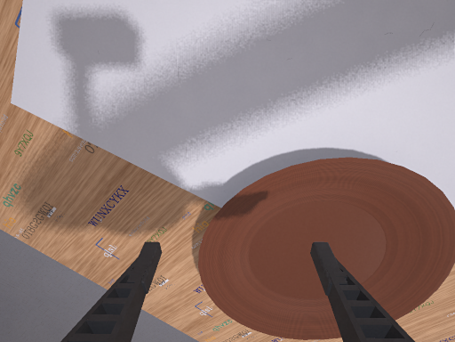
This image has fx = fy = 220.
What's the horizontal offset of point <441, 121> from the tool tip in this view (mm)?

Right 168 millimeters.

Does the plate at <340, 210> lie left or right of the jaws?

Right.

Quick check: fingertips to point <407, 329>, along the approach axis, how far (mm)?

68 millimeters.

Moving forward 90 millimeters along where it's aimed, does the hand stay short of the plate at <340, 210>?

No.

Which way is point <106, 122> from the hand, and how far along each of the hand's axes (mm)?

Left 113 millimeters, up 54 millimeters, forward 87 millimeters.

